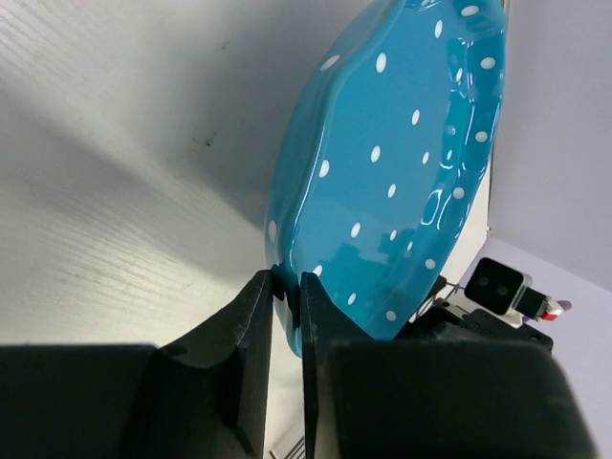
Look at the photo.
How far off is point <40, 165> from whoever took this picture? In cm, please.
13.3 centimetres
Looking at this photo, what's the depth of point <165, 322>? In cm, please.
22.0 centimetres
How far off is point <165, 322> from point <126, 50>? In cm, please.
14.7 centimetres
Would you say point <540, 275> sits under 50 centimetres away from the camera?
no
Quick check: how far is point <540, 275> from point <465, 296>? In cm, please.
67.8 centimetres
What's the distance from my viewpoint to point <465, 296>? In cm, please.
33.7 centimetres
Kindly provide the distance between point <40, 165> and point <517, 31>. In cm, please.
47.5 centimetres
